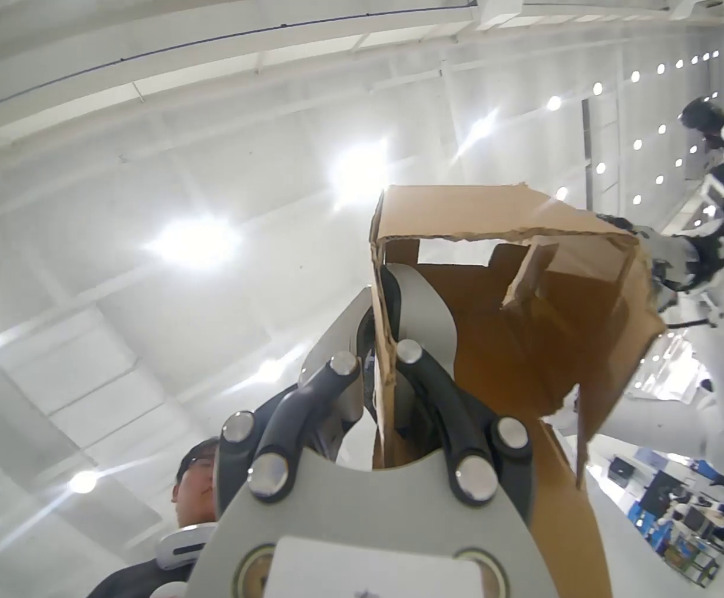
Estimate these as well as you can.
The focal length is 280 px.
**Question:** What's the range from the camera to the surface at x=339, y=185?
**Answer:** 3.53 meters.

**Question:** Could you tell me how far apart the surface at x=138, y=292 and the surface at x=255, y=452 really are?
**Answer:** 4.35 meters.

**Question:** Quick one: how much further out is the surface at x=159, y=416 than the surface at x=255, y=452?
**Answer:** 3.85 meters.

